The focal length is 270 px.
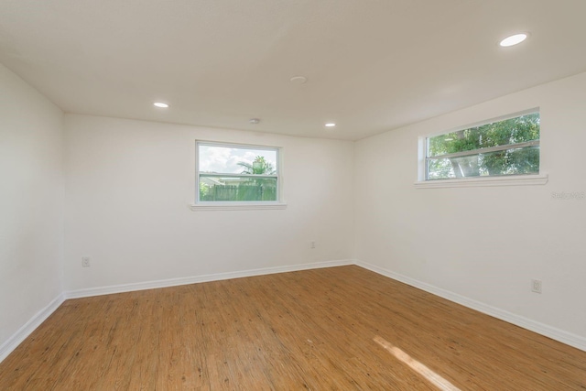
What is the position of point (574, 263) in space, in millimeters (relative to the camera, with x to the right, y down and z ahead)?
(2457, 591, 2316)

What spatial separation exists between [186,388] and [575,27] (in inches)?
134

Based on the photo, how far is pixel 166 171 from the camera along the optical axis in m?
3.79

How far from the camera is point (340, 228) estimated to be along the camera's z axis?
4949mm

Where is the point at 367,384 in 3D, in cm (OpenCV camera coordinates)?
(51, 130, 182)

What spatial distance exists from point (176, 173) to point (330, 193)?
2624mm

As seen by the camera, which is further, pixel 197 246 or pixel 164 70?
pixel 197 246

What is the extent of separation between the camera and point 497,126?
2.94m

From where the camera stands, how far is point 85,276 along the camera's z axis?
134 inches

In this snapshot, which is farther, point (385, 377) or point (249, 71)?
point (249, 71)

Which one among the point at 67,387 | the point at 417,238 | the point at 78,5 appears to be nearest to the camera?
the point at 78,5

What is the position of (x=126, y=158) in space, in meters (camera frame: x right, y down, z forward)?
(-2.25, -0.50, 3.59)

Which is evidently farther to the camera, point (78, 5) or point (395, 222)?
point (395, 222)

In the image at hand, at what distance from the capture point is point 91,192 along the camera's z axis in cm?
343

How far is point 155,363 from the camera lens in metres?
2.04

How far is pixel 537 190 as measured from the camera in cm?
255

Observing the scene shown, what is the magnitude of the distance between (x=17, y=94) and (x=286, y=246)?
3.62 m

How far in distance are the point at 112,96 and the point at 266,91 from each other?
1.64 meters

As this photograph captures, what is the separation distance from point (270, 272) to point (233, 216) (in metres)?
1.12

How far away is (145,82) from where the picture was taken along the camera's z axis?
245 centimetres

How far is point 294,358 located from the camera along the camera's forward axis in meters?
2.12

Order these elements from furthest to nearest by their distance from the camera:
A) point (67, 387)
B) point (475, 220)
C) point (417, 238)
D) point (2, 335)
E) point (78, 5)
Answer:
point (417, 238)
point (475, 220)
point (2, 335)
point (67, 387)
point (78, 5)

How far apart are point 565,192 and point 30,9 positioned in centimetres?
414
